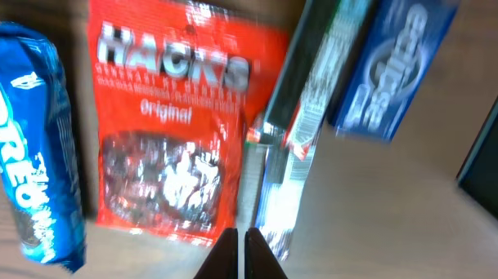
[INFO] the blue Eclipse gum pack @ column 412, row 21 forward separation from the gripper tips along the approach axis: 0.073 m
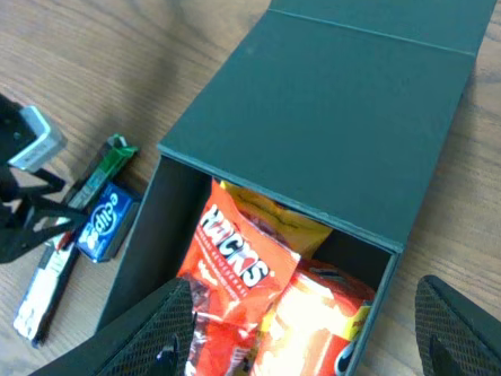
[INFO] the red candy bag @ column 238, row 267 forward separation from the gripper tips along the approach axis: 0.147 m
